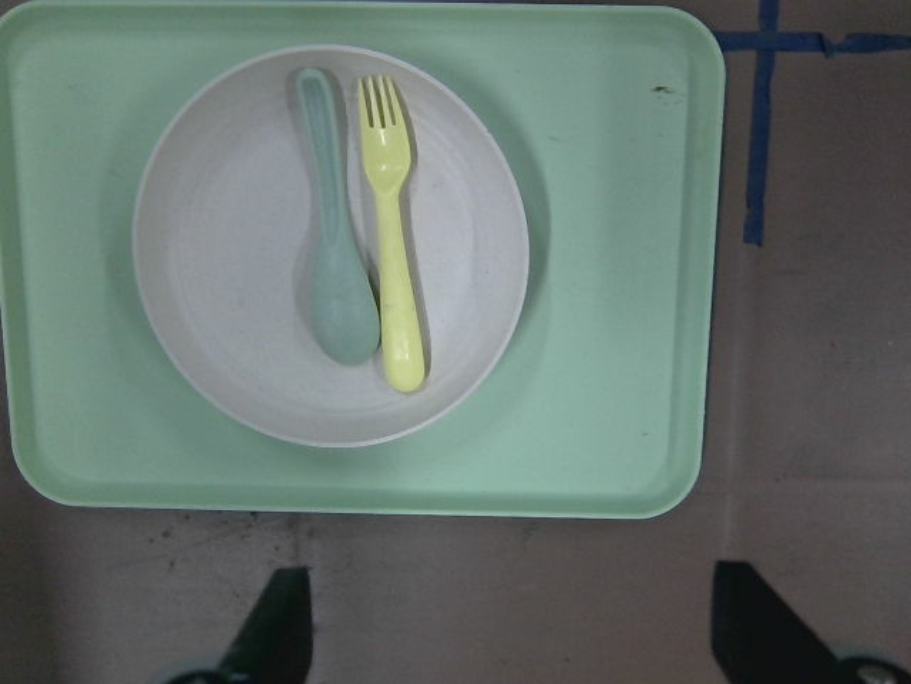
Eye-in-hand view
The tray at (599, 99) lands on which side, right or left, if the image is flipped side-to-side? left
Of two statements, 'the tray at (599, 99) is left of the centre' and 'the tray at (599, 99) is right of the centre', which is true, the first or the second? the second
